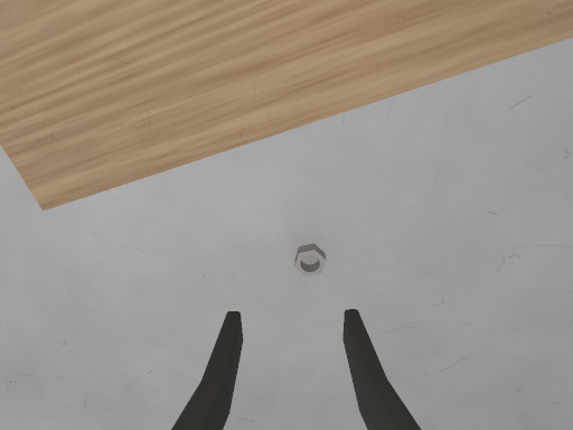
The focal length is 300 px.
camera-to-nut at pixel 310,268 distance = 0.140 m.
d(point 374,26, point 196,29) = 0.065 m.
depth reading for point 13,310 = 0.163 m.
